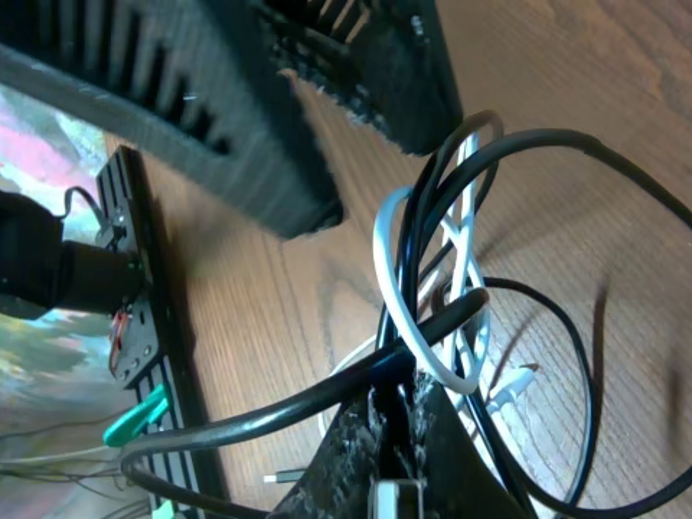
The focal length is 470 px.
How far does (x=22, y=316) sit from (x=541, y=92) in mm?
424

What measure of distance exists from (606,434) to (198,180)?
0.712ft

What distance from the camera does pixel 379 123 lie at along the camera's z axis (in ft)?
0.36

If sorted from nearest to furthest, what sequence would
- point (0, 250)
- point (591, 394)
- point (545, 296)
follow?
point (591, 394), point (545, 296), point (0, 250)

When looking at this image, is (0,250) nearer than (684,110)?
No

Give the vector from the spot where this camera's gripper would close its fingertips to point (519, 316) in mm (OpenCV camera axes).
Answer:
(87, -4, 152)

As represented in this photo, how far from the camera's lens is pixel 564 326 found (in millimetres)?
231

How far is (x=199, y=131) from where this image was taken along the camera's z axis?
72 mm

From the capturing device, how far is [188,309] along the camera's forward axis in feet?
1.48

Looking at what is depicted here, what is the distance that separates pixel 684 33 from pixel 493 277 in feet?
0.52

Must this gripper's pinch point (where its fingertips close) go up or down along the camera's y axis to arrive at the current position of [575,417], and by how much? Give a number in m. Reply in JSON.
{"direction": "down", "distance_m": 0.042}

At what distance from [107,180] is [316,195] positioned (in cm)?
59.4

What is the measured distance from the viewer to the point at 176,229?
0.50 meters

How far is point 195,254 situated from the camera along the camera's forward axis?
0.46 metres

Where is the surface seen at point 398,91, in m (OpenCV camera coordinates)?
(0.012, -0.037, 0.102)

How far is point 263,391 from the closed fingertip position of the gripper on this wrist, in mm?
283

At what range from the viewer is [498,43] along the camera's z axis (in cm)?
29.6

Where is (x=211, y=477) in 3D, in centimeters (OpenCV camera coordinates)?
(-10.3, 16.8, 36.9)

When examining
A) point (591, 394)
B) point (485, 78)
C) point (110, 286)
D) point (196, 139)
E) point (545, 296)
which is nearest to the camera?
point (196, 139)

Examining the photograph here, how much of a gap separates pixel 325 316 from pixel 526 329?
0.15 meters

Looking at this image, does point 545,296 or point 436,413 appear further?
point 545,296

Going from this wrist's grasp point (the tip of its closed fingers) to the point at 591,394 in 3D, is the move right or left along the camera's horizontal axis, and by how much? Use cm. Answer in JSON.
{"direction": "right", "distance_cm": 11.0}

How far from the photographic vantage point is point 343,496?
0.195ft

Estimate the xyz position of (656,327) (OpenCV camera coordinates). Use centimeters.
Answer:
(14.4, 3.2, 20.4)

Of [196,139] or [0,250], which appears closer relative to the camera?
[196,139]

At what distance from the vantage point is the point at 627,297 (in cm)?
21.5

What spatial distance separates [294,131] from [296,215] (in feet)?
0.04
